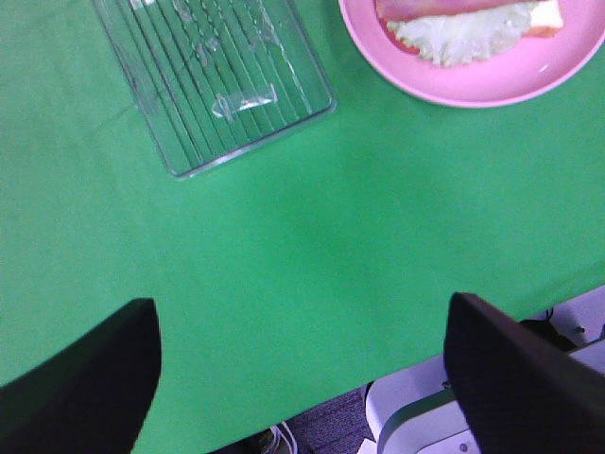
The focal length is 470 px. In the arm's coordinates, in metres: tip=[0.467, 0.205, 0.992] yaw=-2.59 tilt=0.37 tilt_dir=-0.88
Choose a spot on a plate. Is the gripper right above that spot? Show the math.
Plate: at (539, 63)
Spot straight below the gripper: (310, 245)
Error right in the image ≈ 0.176 m
Error up in the image ≈ 0.147 m
Image right, in the arm's axes = (cos(yaw), sin(yaw)) = (cos(-2.59), sin(-2.59)) = (-0.852, -0.524)
Image up, in the arm's axes = (-sin(yaw), cos(yaw)) = (0.524, -0.852)
Move = error right * image right + error up * image up = 0.176 * (-0.852, -0.524) + 0.147 * (0.524, -0.852) = (-0.073, -0.217) m
Goal = tip + move = (0.467, 0.205) + (-0.073, -0.217) = (0.394, -0.012) m
Distance to move = sqrt((-0.073)^2 + (-0.217)^2) = 0.229 m
Lined up (within 0.02 m)? 0.229 >= 0.02, so no
